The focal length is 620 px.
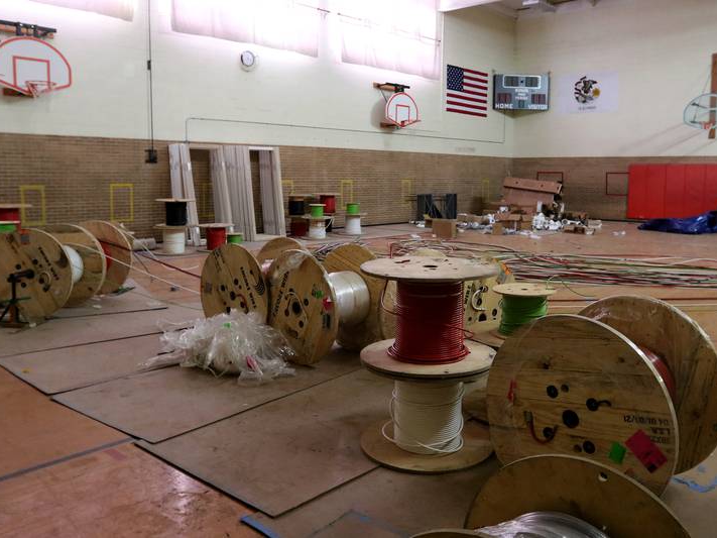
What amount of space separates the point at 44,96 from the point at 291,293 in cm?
746

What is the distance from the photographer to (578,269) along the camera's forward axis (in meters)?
8.27

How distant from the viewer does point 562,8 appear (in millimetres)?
17907

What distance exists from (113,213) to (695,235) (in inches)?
473

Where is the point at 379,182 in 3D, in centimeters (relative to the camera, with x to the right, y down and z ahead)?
(53, -217, 1558)

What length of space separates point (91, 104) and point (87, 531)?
9338 millimetres

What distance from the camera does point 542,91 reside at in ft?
60.3

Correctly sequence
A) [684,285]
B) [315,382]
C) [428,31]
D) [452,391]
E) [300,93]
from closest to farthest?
[452,391] → [315,382] → [684,285] → [300,93] → [428,31]

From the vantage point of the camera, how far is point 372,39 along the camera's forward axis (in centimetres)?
1477

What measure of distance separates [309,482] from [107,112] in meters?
9.34

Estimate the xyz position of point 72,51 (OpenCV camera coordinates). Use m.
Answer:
(-4.58, -3.47, 9.96)

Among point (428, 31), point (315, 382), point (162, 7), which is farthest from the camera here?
point (428, 31)

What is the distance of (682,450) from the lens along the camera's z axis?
104 inches

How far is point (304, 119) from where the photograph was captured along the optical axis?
13566 millimetres

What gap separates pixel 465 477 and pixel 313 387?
142 cm

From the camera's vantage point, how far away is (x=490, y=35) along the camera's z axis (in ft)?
60.0

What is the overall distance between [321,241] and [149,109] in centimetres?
388

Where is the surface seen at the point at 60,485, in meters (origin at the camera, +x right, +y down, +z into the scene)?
(-1.31, 0.95, 2.73)

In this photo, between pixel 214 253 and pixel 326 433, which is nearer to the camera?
pixel 326 433

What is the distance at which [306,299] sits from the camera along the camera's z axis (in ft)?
14.1

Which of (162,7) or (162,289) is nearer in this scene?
(162,289)

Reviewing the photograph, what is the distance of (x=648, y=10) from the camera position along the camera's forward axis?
646 inches

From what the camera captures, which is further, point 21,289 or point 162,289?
point 162,289
